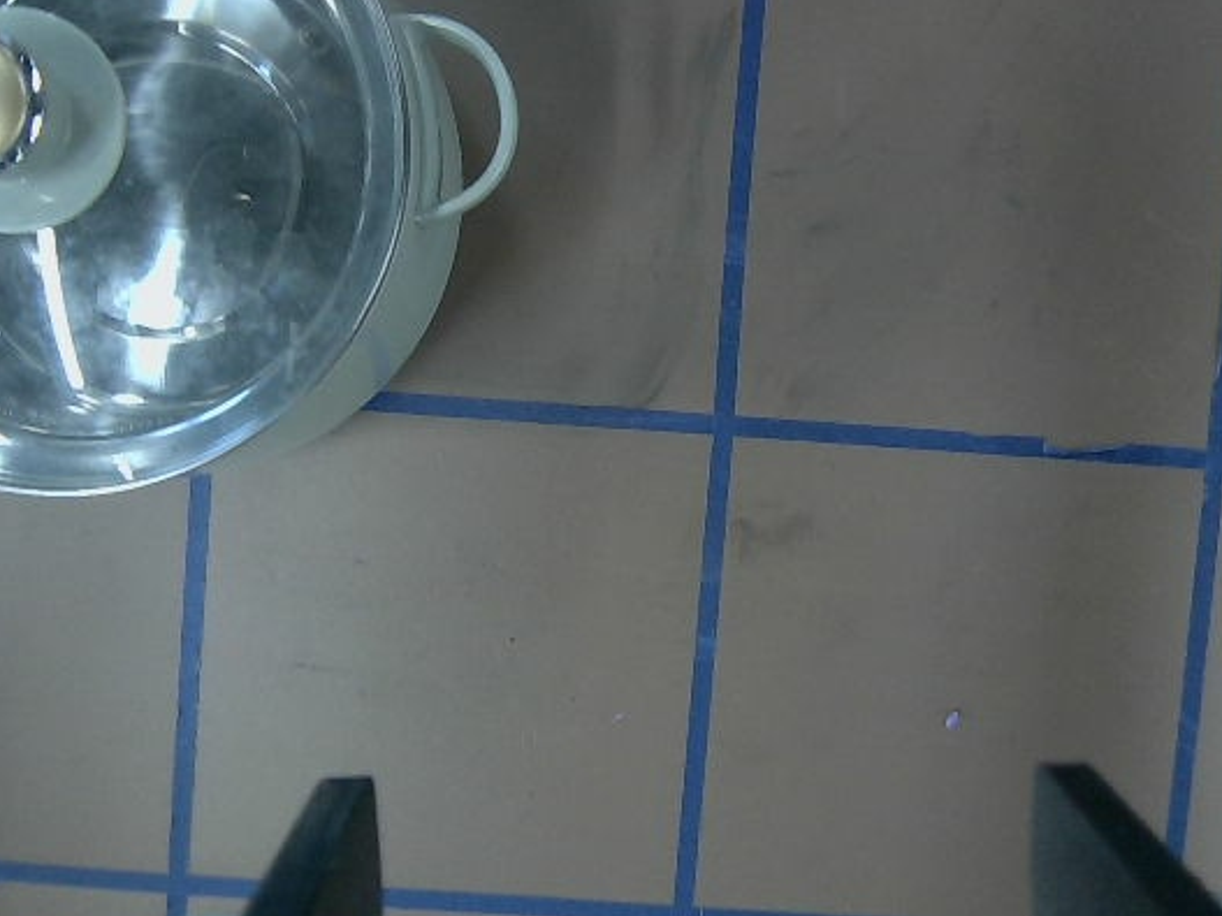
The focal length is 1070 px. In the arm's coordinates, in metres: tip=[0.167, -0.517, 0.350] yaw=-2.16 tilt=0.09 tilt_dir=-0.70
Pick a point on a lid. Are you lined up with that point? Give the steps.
Lid: at (47, 117)
Where the gripper would land: (638, 517)
Error right in the image ≈ -0.176 m
Error up in the image ≈ 0.142 m
Image right, in the arm's axes = (cos(yaw), sin(yaw)) = (cos(-2.16), sin(-2.16)) = (-0.556, -0.831)
Image up, in the arm's axes = (-sin(yaw), cos(yaw)) = (0.831, -0.556)
Move = error right * image right + error up * image up = -0.176 * (-0.556, -0.831) + 0.142 * (0.831, -0.556) = (0.216, 0.067) m
New position = tip + move = (0.167, -0.517) + (0.216, 0.067) = (0.383, -0.450) m
Length of the move = sqrt(0.216^2 + 0.067^2) = 0.226 m
Lined up (within 0.02 m)? 0.226 >= 0.02, so no
